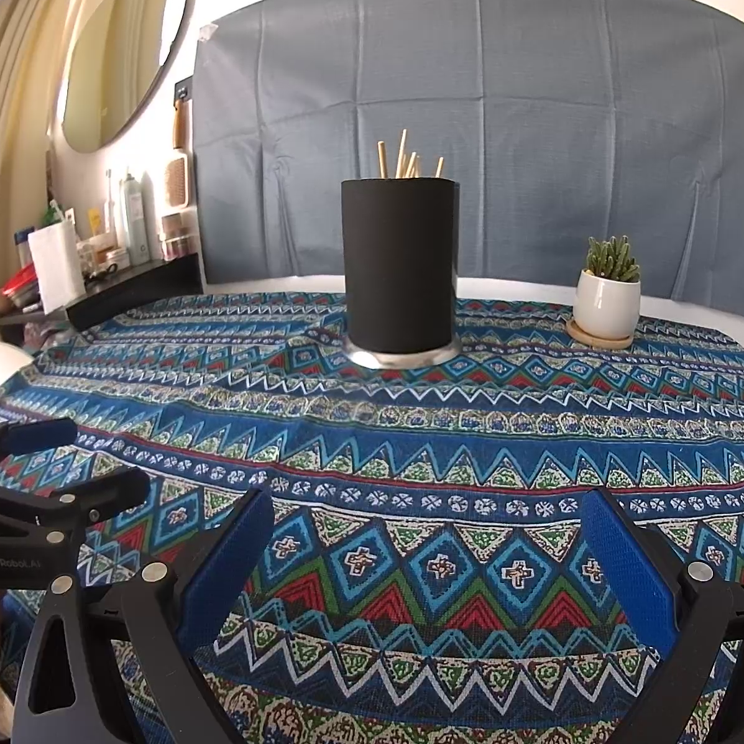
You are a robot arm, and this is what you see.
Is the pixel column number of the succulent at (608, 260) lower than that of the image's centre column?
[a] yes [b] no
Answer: [b] no
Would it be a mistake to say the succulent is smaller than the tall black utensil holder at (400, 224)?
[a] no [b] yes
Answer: [a] no
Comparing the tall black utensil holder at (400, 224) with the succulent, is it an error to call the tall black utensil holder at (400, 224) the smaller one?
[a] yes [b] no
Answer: [a] yes
